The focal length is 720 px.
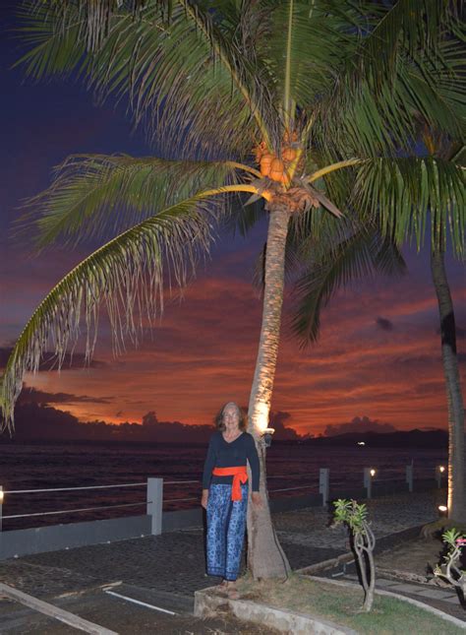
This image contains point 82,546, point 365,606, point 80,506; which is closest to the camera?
point 365,606

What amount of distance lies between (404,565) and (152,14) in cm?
644

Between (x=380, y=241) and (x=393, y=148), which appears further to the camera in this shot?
(x=380, y=241)

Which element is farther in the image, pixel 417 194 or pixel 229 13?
pixel 229 13

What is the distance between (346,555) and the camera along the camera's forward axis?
8.45 metres

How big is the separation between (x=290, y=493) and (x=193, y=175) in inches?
1618

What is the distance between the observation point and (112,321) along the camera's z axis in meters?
5.80

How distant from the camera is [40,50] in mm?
6848

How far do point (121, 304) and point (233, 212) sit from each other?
23.3 feet

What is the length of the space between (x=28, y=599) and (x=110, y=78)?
181 inches

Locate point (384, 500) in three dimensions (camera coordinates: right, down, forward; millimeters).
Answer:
(3405, 4099, 16047)

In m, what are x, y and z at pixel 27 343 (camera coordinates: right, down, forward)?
(-1.62, 0.20, 5.62)

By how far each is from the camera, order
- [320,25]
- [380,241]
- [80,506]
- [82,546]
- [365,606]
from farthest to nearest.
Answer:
[80,506]
[380,241]
[82,546]
[320,25]
[365,606]

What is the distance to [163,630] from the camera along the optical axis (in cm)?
546

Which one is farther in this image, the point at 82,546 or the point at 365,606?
the point at 82,546

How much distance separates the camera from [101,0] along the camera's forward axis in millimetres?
4520

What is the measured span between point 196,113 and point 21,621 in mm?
4638

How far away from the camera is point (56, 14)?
5.34 metres

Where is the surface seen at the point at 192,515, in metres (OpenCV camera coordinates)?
(-0.63, 3.03, 10.98)

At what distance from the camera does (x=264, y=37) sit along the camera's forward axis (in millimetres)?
6660

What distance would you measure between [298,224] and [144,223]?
187 inches

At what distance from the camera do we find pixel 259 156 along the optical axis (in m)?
6.89

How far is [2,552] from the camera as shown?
785 cm
